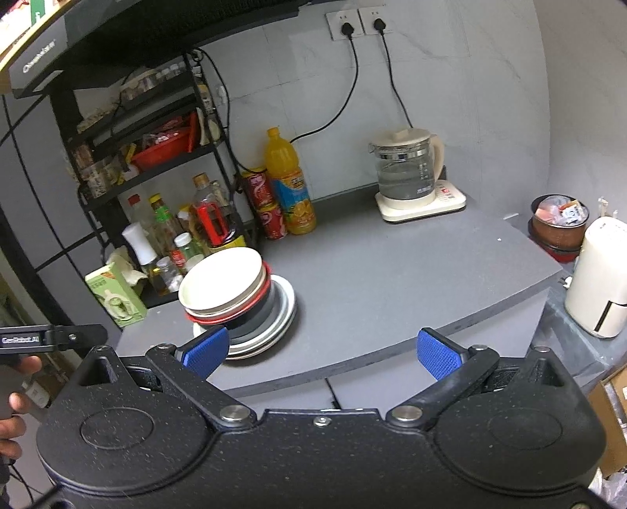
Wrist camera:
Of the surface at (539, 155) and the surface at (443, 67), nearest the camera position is the surface at (443, 67).
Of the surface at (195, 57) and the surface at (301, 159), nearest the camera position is the surface at (195, 57).
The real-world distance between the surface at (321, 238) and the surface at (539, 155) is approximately 90 cm.
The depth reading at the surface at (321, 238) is 70 cm.
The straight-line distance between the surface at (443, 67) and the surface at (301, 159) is 49 cm.
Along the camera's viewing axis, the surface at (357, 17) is 53 cm out.
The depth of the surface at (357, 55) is 59 cm.
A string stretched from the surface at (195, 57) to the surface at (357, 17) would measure 40 cm.
